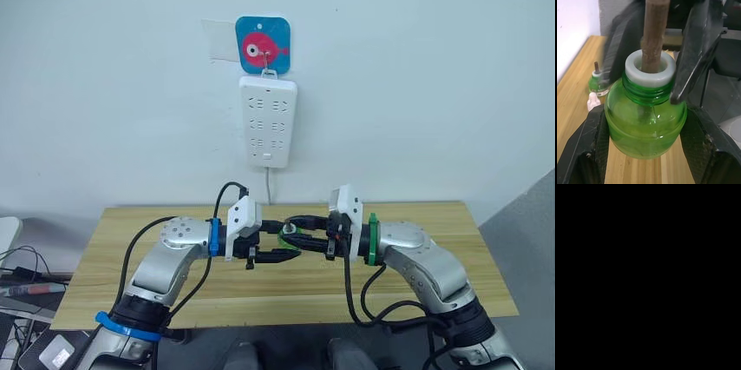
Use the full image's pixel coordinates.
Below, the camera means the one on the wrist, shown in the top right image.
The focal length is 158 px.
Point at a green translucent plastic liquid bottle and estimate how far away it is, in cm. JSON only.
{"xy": [646, 138], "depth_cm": 7.1}
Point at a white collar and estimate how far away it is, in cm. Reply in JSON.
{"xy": [650, 79], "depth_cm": 5.9}
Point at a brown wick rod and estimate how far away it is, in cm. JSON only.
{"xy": [655, 32], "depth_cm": 5.4}
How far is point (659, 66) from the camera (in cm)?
6.6
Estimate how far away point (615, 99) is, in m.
0.07
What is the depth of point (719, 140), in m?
0.06
